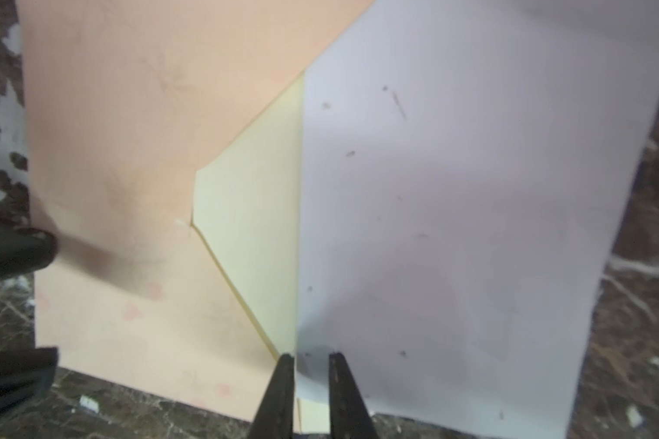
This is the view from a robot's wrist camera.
Input: Taking the top-left corner as the origin, which would have the minimum y pixel coordinate, the letter at pixel (x=483, y=187) or the envelope at pixel (x=166, y=52)?
Output: the envelope
Input: If the image were spun half a turn in its own plane, would the letter at pixel (x=483, y=187) lie to the right or left of the envelope at pixel (x=166, y=52)?
Output: left
Input: Would a block dropped immediately to the image-right of the envelope at pixel (x=166, y=52) crowd the space between the envelope at pixel (x=166, y=52) and the letter at pixel (x=483, y=187)?
Output: yes
Input: In top-left-origin pixel coordinates, is the y of the envelope at pixel (x=166, y=52) minus the y of the letter at pixel (x=483, y=187) negative or positive?
Output: negative
